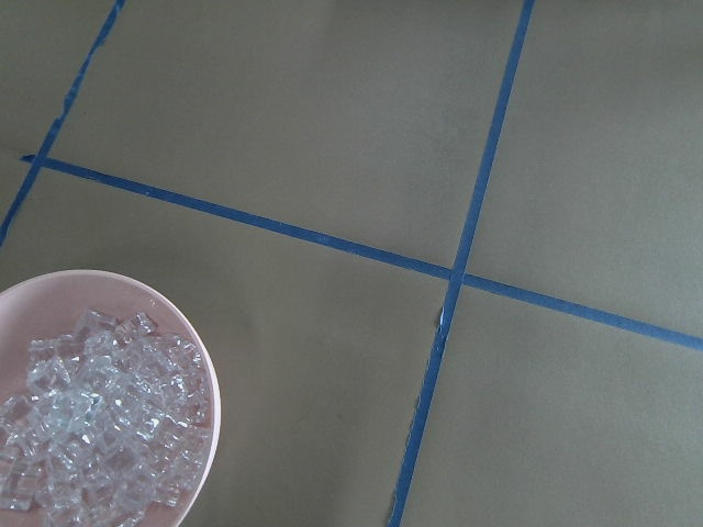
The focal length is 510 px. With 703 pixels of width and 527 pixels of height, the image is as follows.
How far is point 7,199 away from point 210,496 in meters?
0.328

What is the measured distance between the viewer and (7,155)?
48.1 cm

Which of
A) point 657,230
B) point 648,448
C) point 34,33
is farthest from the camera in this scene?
point 34,33

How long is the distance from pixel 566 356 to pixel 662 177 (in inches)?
7.44

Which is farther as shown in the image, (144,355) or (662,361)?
(662,361)

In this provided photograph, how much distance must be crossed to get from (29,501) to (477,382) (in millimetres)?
345

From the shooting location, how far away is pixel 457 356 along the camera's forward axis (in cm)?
41.9

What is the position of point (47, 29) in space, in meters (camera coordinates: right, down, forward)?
(-0.313, -0.239, 0.519)

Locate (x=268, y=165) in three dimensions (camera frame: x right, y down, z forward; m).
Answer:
(-0.078, -0.089, 0.470)

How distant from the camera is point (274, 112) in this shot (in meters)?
0.484

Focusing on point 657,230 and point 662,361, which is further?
point 657,230

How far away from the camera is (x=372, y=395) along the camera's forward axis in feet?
1.354

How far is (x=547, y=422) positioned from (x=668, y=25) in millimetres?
403

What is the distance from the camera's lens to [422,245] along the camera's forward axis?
1.460 feet

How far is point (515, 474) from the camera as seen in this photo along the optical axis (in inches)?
15.49

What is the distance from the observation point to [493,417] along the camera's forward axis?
0.405 meters

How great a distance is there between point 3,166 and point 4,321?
0.194 m

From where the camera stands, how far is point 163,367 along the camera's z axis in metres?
0.382

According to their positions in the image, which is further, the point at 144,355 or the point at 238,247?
the point at 238,247

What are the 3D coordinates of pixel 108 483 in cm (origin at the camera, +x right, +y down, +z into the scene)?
(-17.5, 15.9, 36.3)

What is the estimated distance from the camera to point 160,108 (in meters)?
0.489

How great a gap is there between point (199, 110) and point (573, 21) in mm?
377

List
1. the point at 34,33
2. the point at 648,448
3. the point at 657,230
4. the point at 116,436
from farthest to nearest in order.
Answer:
1. the point at 34,33
2. the point at 657,230
3. the point at 648,448
4. the point at 116,436
